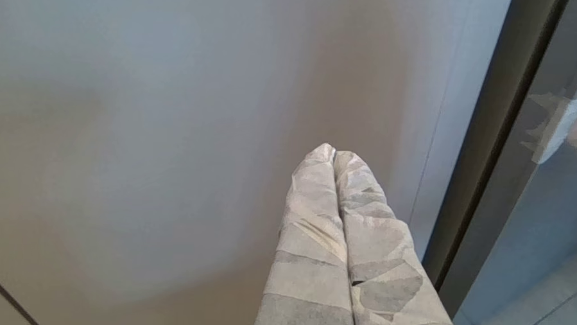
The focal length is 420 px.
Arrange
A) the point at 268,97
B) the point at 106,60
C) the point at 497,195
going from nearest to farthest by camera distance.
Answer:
the point at 106,60 < the point at 268,97 < the point at 497,195

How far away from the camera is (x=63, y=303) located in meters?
0.372

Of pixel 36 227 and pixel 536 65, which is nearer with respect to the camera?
pixel 36 227

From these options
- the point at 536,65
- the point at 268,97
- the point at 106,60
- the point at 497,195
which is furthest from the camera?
the point at 497,195

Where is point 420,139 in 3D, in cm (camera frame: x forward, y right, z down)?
(52.1, 16.4, -2.8)

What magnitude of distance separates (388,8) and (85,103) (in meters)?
0.252

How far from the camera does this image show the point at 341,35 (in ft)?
1.161

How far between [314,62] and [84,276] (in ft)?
0.898

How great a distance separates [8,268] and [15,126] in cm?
12.8

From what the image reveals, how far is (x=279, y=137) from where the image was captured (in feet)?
1.271

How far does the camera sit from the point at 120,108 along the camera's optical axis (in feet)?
0.953

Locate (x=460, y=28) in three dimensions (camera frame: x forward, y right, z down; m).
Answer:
(0.433, 0.177, -0.138)

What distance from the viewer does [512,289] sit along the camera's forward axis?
0.966 metres

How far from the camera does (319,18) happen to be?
332mm

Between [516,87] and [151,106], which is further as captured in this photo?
[516,87]

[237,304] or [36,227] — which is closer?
[36,227]

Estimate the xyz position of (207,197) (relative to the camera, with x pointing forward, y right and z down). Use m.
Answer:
(0.384, -0.074, 0.032)

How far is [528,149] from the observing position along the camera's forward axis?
537 mm

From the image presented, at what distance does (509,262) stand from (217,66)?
0.701 m

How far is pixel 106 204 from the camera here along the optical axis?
332 mm

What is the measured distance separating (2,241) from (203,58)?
19.8 centimetres

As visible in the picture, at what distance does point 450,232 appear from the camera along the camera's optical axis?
73.9 cm

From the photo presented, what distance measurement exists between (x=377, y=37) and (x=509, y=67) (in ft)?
0.797
